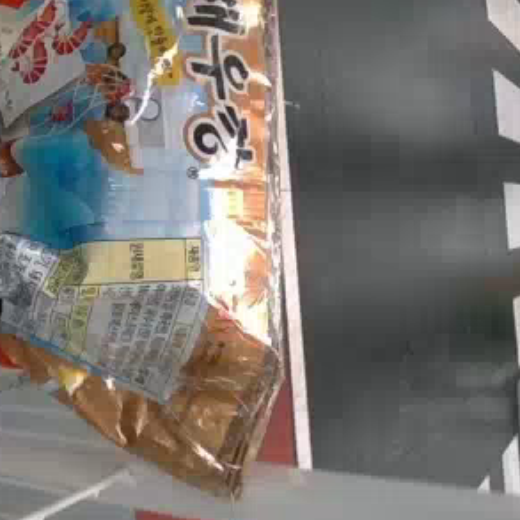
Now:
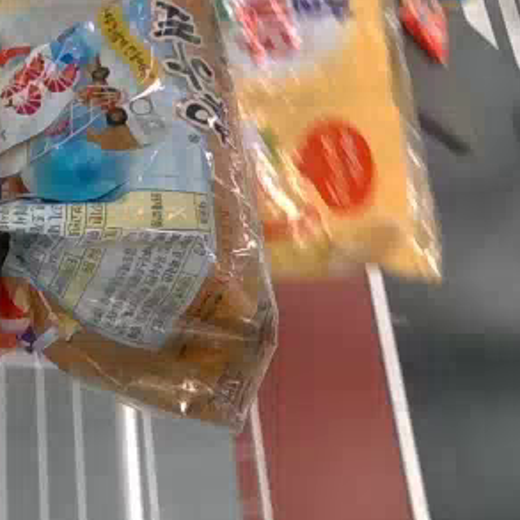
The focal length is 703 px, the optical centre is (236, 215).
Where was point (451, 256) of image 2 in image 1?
[353, 48]
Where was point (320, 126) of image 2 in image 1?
out of view
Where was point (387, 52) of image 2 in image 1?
out of view
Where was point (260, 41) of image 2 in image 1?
out of view
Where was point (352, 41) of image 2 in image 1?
out of view
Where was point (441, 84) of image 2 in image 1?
out of view
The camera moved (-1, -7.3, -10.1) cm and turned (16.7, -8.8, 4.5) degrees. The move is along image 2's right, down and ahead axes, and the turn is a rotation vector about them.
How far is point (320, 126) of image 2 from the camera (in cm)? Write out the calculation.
Match in image 1: out of view, so can't triangulate
Depth ≈ 31.8 cm
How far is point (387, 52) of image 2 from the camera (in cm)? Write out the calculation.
Match in image 1: out of view, so can't triangulate
Depth ≈ 33.5 cm
